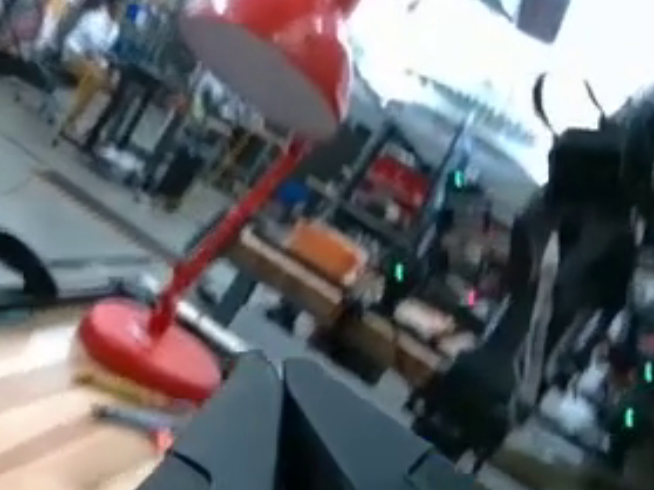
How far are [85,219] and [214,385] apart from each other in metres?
4.511

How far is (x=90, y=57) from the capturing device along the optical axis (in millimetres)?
5621

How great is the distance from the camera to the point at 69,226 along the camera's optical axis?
451.8 centimetres

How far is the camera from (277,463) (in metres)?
0.074

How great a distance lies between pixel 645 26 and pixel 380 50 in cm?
168.2

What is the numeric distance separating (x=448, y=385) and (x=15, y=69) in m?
5.541

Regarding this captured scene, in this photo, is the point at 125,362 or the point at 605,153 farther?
the point at 125,362

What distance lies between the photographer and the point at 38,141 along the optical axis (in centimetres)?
565.6

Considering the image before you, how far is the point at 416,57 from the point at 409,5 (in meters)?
0.361

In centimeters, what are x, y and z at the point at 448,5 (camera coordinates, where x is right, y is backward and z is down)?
(83.1, -556.9, -168.3)

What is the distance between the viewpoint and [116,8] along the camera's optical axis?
18.212 feet

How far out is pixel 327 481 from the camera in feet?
0.260

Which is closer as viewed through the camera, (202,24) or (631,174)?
(202,24)

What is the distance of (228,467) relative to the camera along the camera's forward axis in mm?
70

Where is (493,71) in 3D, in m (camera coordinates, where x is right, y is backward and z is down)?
(1.138, -5.584, -1.215)

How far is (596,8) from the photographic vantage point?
201.78 inches

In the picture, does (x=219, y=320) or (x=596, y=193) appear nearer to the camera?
(x=596, y=193)

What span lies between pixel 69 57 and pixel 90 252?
2.029m

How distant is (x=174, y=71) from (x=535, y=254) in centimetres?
562.9

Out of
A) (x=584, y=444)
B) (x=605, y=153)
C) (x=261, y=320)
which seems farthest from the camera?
(x=584, y=444)

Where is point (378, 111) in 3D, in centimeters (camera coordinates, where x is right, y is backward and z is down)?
(34.7, -562.2, -96.1)

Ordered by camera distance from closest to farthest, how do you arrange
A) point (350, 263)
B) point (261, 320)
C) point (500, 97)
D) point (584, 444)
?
1. point (261, 320)
2. point (584, 444)
3. point (350, 263)
4. point (500, 97)

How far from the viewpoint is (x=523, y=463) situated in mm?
2020
